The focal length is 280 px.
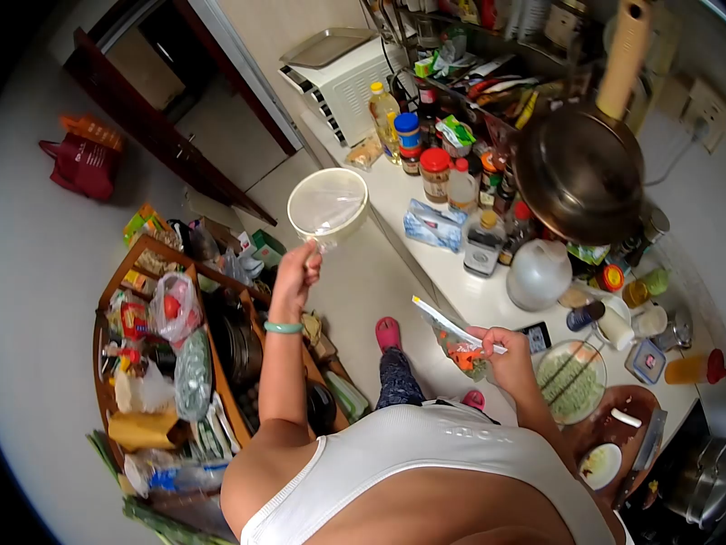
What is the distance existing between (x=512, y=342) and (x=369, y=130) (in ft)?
3.039

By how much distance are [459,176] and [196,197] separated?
197.5 centimetres

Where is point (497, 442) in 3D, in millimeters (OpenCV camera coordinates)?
(140, 184, 234)

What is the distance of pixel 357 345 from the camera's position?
1581 millimetres

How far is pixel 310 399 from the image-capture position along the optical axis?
0.975m

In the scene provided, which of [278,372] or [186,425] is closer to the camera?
[278,372]

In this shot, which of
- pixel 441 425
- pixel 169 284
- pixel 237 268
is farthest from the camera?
pixel 237 268

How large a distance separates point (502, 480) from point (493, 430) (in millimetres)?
94

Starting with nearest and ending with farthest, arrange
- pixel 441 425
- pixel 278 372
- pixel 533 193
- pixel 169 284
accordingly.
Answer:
pixel 441 425, pixel 533 193, pixel 278 372, pixel 169 284

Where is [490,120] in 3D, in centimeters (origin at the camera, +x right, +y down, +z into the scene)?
(35.4, -43.6, 65.1)

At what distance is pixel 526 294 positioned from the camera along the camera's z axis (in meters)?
0.570

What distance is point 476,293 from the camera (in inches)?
35.71

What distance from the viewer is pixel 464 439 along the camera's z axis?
0.243 meters

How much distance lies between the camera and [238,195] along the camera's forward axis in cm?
180.6

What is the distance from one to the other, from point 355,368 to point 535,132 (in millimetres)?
1491

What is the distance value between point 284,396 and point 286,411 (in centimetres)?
2.6

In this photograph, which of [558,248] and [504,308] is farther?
[504,308]

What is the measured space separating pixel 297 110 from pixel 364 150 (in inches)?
23.66

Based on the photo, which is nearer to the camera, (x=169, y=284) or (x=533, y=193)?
(x=533, y=193)

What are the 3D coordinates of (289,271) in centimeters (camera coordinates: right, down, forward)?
(-11.9, -0.1, 44.1)

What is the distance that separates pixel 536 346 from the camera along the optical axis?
1.936 ft

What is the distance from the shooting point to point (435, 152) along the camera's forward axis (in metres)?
0.694

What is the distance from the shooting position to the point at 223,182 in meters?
1.600
